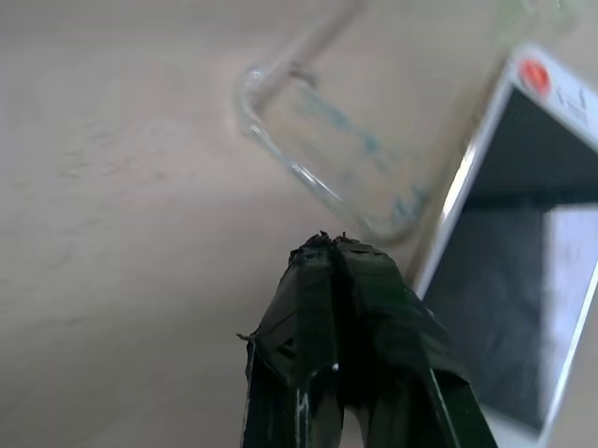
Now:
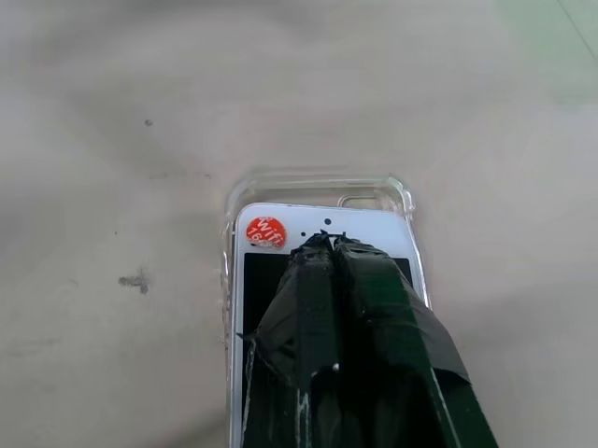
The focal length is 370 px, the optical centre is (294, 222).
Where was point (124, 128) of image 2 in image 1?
out of view
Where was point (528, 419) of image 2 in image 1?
out of view
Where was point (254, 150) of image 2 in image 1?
out of view
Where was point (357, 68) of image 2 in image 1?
out of view
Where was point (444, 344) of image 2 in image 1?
on the gripper
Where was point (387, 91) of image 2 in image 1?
out of view
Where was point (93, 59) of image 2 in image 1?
out of view
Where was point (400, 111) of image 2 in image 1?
out of view
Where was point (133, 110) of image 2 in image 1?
out of view
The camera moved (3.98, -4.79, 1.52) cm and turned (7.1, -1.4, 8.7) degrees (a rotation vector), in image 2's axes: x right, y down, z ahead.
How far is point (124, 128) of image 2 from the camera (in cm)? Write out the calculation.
In image 1: out of view, so can't triangulate
Depth by eye ≈ 11.5 cm
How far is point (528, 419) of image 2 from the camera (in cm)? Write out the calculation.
In image 1: out of view, so can't triangulate
Depth by eye ≈ 9.6 cm
